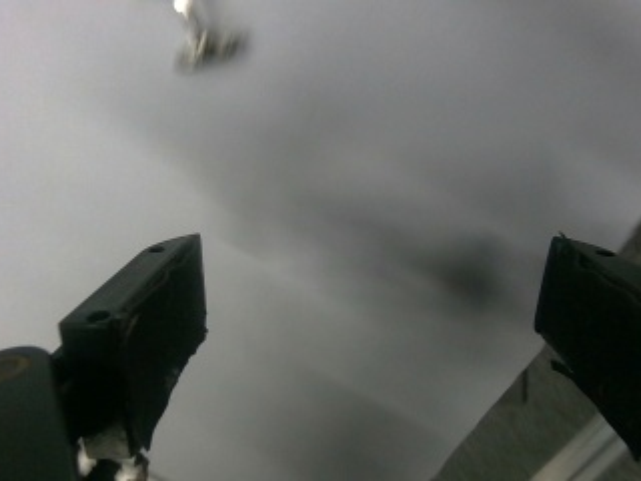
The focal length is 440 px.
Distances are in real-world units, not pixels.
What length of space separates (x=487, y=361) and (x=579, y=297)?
5.5cm

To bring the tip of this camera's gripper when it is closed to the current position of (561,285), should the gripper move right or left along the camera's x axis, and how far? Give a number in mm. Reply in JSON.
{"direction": "right", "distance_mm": 38}

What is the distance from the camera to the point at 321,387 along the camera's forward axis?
5.49 inches

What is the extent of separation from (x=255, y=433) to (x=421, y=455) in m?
0.056

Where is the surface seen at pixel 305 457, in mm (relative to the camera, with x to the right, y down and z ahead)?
(-5, 75, 150)

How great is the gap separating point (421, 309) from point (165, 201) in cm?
8.0

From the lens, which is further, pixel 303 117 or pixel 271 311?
pixel 271 311

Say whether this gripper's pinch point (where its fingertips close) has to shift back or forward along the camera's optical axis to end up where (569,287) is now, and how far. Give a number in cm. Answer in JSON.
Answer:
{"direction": "back", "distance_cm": 2.8}

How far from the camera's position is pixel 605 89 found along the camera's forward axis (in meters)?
0.103

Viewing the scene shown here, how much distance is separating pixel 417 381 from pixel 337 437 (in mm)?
35

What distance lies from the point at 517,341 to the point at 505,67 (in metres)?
0.076

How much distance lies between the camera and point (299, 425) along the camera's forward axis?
14.6cm

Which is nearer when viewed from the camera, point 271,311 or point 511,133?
point 511,133

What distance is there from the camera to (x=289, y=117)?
0.112 metres

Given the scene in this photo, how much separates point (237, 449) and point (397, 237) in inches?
3.76

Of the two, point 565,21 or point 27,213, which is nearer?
point 565,21

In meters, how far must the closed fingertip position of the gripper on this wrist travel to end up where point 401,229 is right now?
0.016

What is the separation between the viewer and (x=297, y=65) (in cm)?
10.8

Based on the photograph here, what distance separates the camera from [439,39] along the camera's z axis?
103 mm

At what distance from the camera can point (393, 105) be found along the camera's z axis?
0.109 meters

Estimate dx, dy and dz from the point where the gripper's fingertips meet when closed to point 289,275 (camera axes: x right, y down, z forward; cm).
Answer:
(-2.0, 0.4, 1.5)

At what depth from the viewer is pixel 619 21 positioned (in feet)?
0.322

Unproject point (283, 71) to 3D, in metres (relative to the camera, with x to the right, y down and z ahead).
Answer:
(-0.009, -0.042, 0.109)

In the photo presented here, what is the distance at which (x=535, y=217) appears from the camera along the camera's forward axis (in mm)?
114

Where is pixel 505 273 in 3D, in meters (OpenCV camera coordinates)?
(0.051, 0.009, 0.120)
